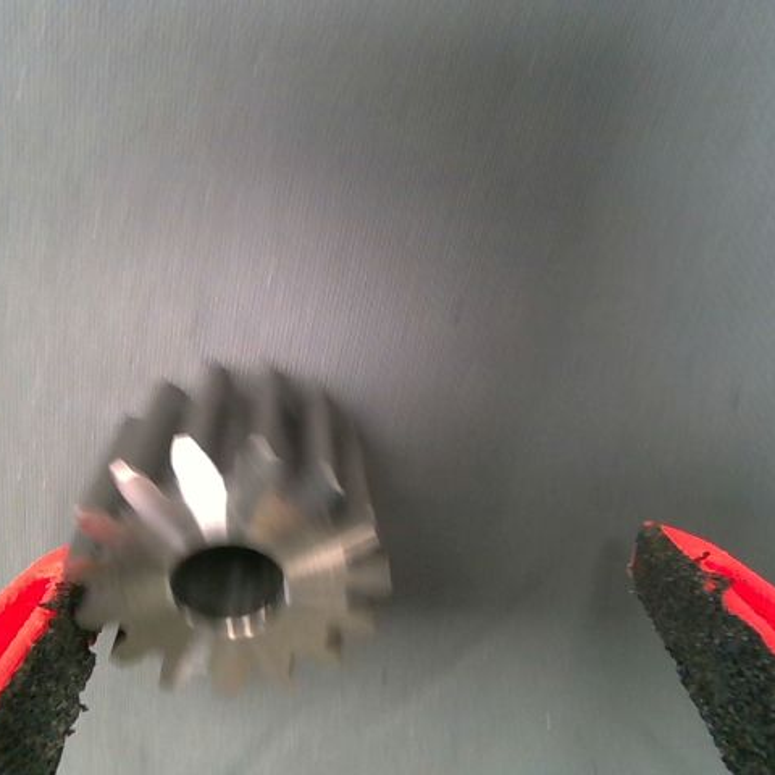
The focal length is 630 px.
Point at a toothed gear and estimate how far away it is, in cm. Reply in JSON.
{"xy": [230, 556], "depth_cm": 8.6}
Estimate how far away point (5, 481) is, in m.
0.101
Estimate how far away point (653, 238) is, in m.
0.089
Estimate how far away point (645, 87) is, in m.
0.080
